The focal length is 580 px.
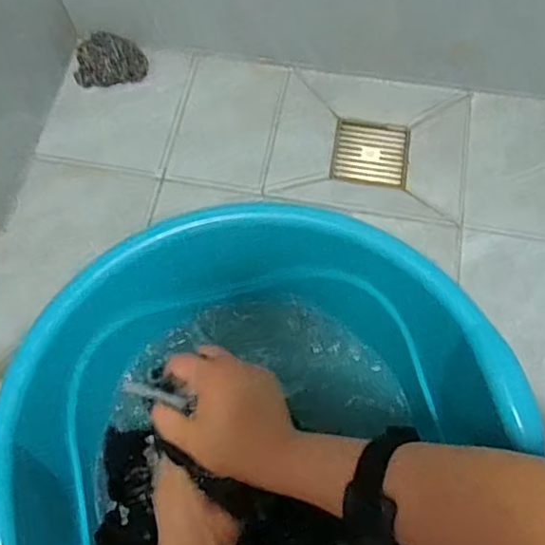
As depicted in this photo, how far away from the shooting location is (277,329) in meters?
0.68

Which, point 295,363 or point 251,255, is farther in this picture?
point 295,363

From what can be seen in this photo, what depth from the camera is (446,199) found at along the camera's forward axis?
77.3cm

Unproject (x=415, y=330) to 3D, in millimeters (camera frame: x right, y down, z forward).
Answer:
(143, 58, 586)

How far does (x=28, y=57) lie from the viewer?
76.1 cm

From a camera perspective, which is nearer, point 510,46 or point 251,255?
point 251,255

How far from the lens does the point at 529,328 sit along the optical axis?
0.70m

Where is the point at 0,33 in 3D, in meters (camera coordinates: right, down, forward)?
(-0.333, -0.292, 0.693)

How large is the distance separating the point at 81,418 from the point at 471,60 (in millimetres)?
659

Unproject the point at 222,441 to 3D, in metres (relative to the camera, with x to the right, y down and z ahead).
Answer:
(-0.037, 0.125, 0.432)

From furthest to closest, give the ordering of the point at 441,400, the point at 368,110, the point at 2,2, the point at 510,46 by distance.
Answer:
1. the point at 368,110
2. the point at 510,46
3. the point at 2,2
4. the point at 441,400

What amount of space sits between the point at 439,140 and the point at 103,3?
517 millimetres

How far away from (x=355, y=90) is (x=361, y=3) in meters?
0.13

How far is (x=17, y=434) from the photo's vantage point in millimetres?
499

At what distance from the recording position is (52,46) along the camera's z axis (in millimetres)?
816

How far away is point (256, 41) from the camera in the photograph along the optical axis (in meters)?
0.84

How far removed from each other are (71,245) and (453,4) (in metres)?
0.57

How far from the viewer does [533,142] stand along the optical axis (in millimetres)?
802

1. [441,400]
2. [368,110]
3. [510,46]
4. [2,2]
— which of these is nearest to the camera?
[441,400]

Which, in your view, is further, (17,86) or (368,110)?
(368,110)

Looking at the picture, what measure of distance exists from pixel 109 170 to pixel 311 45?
33.8 centimetres

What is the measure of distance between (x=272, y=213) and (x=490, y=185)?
36.2 centimetres

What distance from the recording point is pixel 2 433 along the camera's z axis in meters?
0.49
